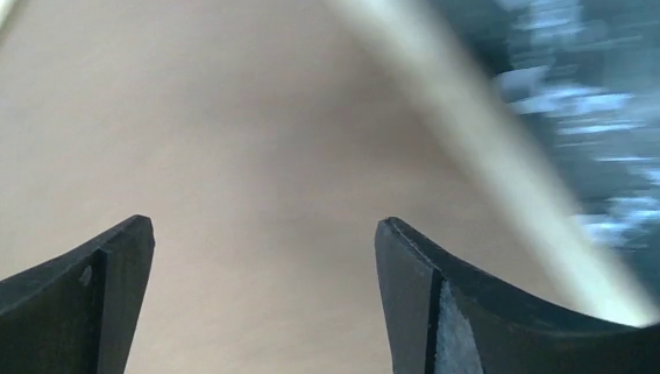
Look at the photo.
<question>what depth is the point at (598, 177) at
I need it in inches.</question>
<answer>about 6.9 in</answer>
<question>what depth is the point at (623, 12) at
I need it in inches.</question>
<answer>about 6.1 in</answer>
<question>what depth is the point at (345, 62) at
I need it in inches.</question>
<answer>about 7.3 in</answer>
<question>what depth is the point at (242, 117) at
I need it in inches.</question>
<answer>about 8.2 in</answer>
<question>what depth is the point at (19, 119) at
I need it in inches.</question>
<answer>about 9.8 in</answer>
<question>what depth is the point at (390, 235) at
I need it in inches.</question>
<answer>about 5.3 in</answer>
